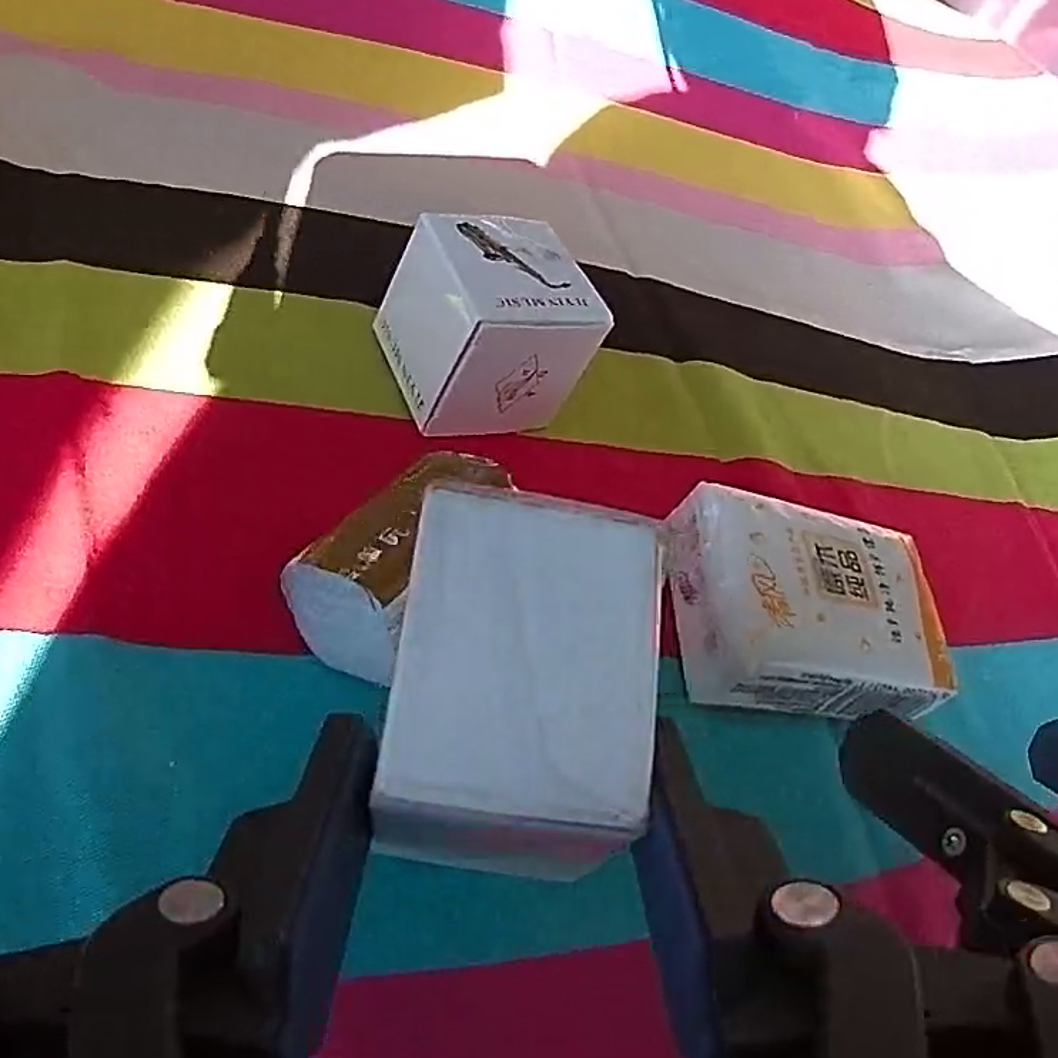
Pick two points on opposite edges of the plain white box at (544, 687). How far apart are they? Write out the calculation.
Real size ≈ 3.4 cm
Endpoints: (393, 664), (657, 705)
Apparent size = √((657 - 393)² + (705 - 664)²) = 267 px
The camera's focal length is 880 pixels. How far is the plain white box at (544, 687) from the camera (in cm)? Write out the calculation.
Distance = focal length × real size / apparent size = 880 × 3.4 / 267 = 11.2 cm
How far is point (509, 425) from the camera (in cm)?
22.4
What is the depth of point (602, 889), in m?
0.160
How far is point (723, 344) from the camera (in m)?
0.301
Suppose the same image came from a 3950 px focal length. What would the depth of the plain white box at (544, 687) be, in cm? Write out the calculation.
Distance = focal length × real size / apparent size = 3950 × 3.4 / 267 = 50.3 cm
